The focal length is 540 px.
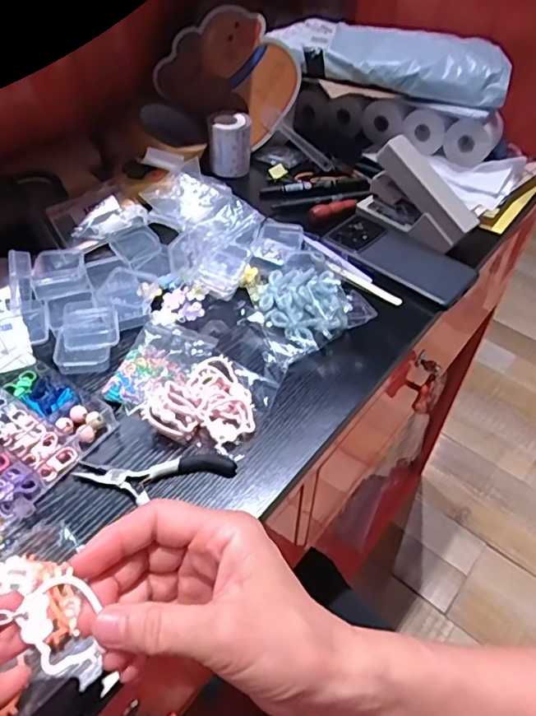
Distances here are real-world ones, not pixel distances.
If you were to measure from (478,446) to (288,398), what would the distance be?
97.9cm

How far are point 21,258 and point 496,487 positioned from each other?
1.110 m

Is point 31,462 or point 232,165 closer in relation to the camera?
point 31,462

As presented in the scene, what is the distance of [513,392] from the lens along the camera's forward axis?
4.534 feet

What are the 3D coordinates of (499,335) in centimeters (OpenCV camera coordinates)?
(64.0, -6.2, 149.0)

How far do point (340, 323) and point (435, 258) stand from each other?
0.489ft

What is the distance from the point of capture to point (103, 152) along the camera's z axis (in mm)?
666

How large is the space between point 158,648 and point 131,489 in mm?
159

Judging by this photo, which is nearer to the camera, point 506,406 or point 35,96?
point 35,96

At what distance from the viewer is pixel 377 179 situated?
0.611 meters

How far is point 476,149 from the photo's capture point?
2.166 ft

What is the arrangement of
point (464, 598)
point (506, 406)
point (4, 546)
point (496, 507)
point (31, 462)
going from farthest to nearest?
point (506, 406) → point (496, 507) → point (464, 598) → point (31, 462) → point (4, 546)

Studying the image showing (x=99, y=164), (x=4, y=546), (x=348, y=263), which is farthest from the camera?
(x=99, y=164)

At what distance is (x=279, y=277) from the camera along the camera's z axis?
52.3 cm

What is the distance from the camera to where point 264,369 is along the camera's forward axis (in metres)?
0.474

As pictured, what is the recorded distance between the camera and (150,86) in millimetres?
682

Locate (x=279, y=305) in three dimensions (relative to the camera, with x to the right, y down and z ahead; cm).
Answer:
(1.1, -4.9, 50.4)

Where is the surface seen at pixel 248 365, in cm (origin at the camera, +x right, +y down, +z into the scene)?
(-1.7, 0.7, 47.5)

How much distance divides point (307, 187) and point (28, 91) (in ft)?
1.099

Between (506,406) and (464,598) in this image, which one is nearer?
(464,598)

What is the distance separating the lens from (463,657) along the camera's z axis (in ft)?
0.938

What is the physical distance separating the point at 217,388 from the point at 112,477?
10.5 centimetres

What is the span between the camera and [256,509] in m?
0.393
